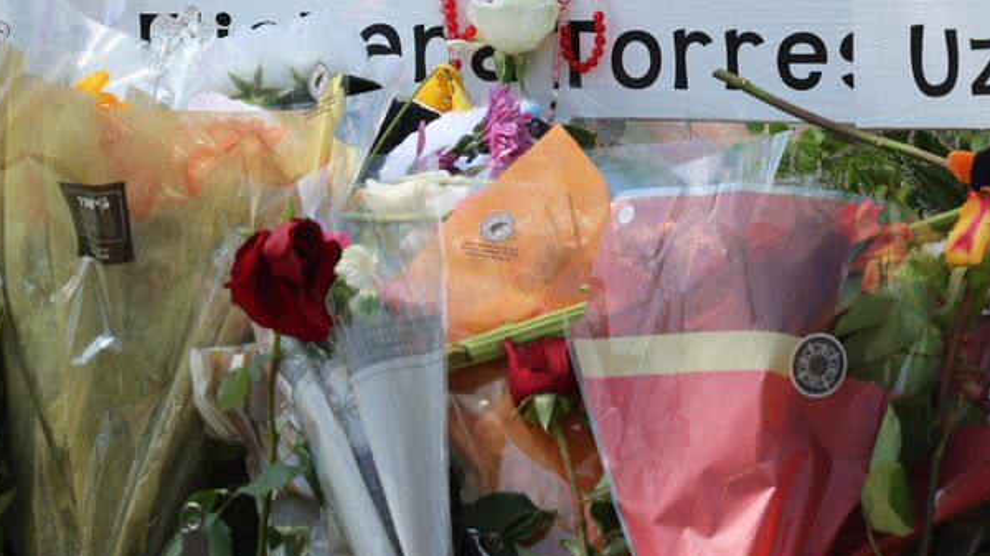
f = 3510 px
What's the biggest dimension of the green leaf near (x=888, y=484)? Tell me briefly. around 0.06 metres
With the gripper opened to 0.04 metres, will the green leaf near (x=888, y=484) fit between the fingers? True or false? true
